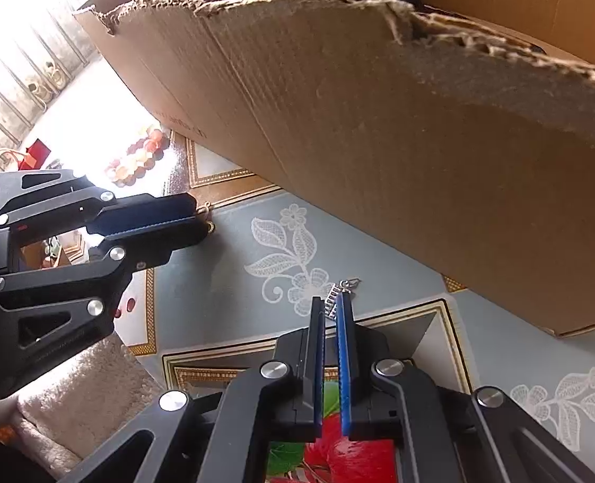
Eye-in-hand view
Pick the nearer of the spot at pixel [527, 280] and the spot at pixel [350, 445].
the spot at pixel [527, 280]

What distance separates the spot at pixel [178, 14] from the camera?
about 7.1 centimeters

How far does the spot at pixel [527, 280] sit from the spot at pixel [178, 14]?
about 13.0 centimeters

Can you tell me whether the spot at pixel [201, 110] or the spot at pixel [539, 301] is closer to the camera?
the spot at pixel [539, 301]

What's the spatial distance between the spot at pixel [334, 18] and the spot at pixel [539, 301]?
about 10.4 centimeters

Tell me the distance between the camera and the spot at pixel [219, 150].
about 17.7 centimeters

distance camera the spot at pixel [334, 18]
about 4.7 centimeters

